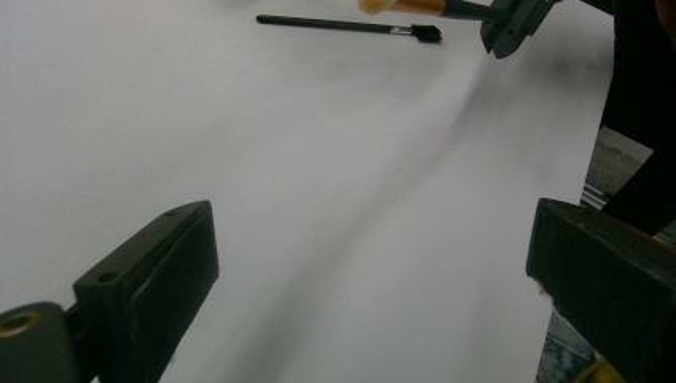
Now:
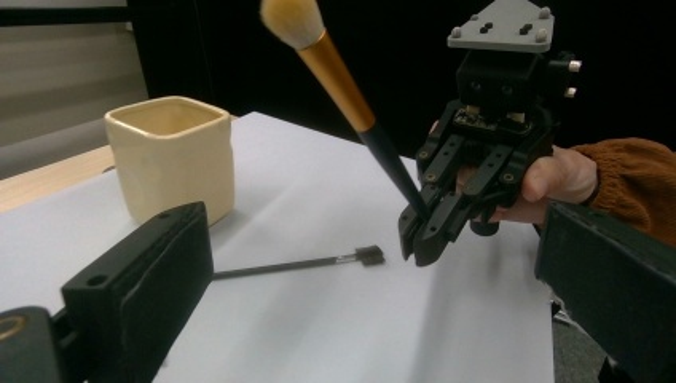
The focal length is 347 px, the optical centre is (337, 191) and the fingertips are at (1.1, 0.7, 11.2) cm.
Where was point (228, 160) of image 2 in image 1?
out of view
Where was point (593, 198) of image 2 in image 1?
out of view
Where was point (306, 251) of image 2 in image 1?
[361, 13]
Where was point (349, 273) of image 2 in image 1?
[403, 47]
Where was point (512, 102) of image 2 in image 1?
out of view
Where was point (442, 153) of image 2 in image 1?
out of view
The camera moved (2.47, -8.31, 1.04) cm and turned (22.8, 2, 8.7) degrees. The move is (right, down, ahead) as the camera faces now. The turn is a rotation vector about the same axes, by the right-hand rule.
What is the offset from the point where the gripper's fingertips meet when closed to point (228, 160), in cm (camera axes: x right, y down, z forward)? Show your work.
Same point in image 1: out of view, so can't triangulate
Estimated depth: about 33.0 cm
Right of the camera = (x - centre x) * depth / focal length = (228 - 337) * 33.0 / 347 = -10.4 cm
Down from the camera = (y - centre y) * depth / focal length = (160 - 191) * 33.0 / 347 = -2.9 cm
From the fingertips = (right, down, depth) - fingertips = (-10.4, -2.9, 33.0) - (1.1, 0.7, 11.2) = (-11.5, -3.6, 21.8) cm
If I closed now, would that point be between the fingertips? no
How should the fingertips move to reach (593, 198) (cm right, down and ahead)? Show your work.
Same point in image 1: out of view, so can't triangulate
Estimated depth: about 26.1 cm
Right of the camera: about 19.6 cm
Down from the camera: about 0.6 cm
From the fingertips = (right, down, depth) - fingertips = (19.6, 0.6, 26.1) - (1.1, 0.7, 11.2) = (18.5, -0.1, 14.9) cm
If I closed now, would that point be between the fingertips? no
